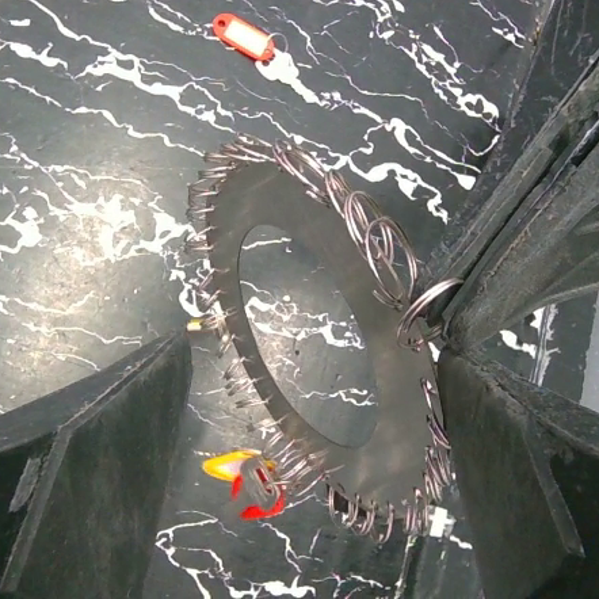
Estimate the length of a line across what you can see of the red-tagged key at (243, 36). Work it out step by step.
Physical size ≈ 5.1 cm
Opposite edges: (213, 19), (274, 54)
Size in the image = √((274 − 213)² + (54 − 19)²) = 70 px
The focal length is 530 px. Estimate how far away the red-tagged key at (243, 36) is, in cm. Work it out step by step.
Distance = focal length × physical size ÷ size in the image = 530 × 5.1 ÷ 70 = 38.6 cm
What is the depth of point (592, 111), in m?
0.121
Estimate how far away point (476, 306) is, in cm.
11.9
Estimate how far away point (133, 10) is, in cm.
37.4
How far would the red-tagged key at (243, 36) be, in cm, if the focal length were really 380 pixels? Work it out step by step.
Distance = focal length × physical size ÷ size in the image = 380 × 5.1 ÷ 70 = 27.7 cm
